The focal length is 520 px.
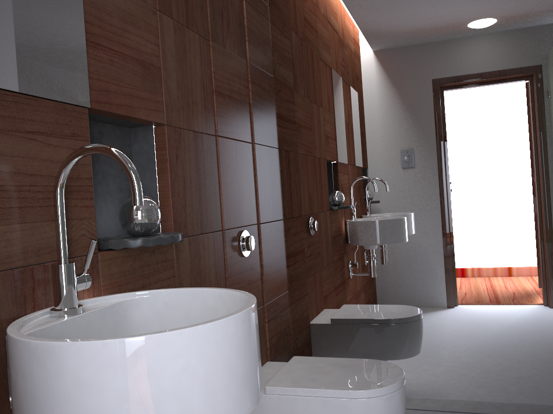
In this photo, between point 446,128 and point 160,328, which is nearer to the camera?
point 160,328

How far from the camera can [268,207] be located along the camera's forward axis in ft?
6.99

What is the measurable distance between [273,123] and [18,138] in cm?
140

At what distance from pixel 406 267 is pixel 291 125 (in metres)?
0.79

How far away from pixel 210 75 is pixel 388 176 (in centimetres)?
87

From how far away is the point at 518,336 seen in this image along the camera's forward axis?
2.00 meters

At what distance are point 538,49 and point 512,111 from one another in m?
0.25

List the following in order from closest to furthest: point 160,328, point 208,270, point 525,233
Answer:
1. point 160,328
2. point 208,270
3. point 525,233

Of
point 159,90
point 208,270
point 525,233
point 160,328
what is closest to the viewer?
point 160,328

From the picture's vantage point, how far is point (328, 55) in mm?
2211

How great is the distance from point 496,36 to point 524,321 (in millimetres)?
1114

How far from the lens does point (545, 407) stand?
1979mm

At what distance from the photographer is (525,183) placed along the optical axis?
197 centimetres

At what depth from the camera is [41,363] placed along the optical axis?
0.73 m

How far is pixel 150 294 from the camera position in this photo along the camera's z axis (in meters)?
1.10

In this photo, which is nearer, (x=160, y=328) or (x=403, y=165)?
(x=160, y=328)

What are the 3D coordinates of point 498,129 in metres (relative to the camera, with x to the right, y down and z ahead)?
(0.87, -0.30, 2.00)

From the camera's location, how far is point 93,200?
44.4 inches

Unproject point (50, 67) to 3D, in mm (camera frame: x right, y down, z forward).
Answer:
(-447, -276, 1025)

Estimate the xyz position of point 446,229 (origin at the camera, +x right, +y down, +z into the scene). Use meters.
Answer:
(0.69, 0.09, 2.08)

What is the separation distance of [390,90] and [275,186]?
63 cm

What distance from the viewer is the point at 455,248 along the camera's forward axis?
81.5 inches

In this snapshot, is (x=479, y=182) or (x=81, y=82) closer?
(x=81, y=82)
